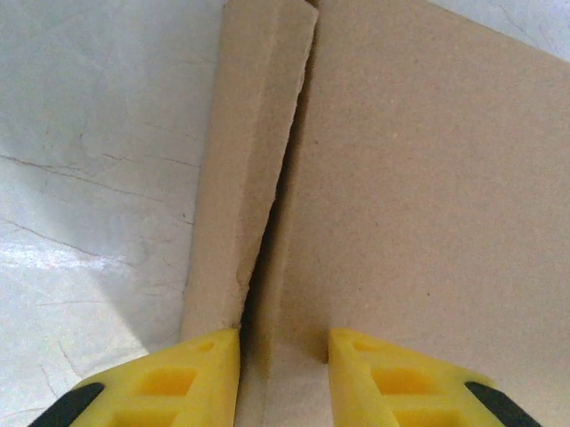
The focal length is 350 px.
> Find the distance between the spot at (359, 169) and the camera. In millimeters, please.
roughly 84 mm
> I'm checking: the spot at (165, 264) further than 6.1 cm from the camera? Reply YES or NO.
YES
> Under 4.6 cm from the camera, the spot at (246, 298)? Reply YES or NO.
NO
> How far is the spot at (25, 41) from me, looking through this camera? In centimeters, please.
roughly 8 cm
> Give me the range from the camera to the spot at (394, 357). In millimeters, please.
roughly 73 mm
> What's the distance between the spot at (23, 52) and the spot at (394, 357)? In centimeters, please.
roughly 11 cm
